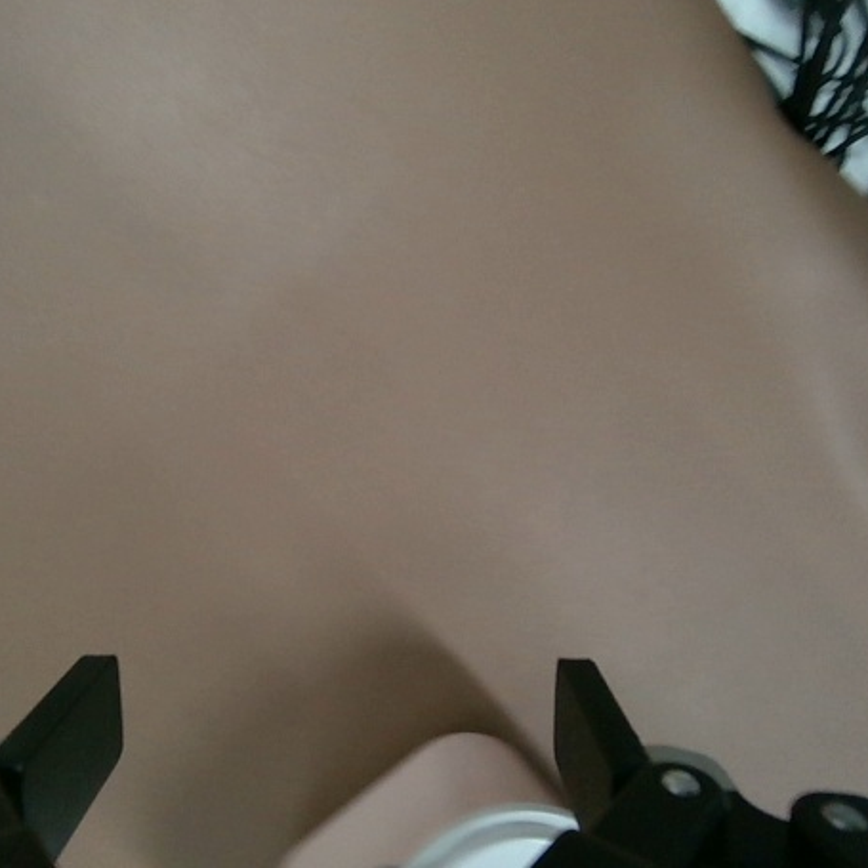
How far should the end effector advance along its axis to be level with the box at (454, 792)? The forward distance from the fingertips along the gripper's axis to the box at (454, 792) is 229 millimeters.
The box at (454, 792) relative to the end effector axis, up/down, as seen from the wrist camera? In the end effector frame, the vertical misalignment between the approach axis and the box at (454, 792) is 165 millimeters down.
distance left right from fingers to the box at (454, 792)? The lateral offset of the box at (454, 792) from the gripper fingertips is 49 millimeters to the right.
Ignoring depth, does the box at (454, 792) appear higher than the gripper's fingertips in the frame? No.
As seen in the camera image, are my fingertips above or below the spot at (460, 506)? The fingertips appear below the spot at (460, 506) in the camera image.
